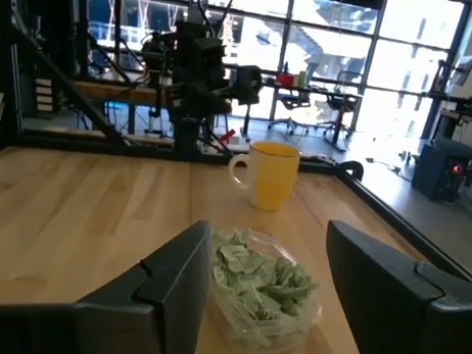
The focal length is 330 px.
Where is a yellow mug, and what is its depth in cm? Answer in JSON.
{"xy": [271, 161], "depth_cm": 52.3}
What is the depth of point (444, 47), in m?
4.643
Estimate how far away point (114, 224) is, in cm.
45.3
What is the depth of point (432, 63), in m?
4.612
